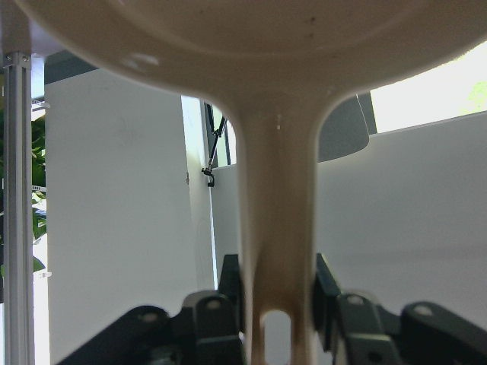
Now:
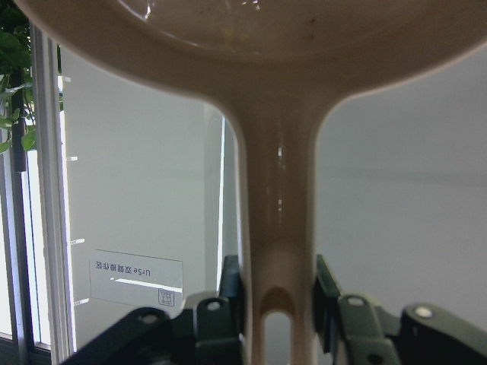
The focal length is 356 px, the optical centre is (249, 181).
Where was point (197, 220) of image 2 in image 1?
hidden
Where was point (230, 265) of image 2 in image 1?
on the gripper
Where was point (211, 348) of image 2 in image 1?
on the gripper
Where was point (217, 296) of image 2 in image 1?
on the gripper
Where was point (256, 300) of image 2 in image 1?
moved
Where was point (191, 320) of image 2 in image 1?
on the gripper
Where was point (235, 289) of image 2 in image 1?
on the gripper
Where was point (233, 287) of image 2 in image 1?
on the gripper
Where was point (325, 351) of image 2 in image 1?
on the gripper
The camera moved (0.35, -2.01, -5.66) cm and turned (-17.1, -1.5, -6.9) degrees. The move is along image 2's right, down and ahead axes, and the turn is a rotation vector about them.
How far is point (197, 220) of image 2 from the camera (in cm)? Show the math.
Match in image 1: hidden, so can't triangulate
Depth ≈ 90.6 cm
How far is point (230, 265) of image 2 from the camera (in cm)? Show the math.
Match in image 1: it moves with the camera, so can't triangulate
Depth ≈ 13.9 cm
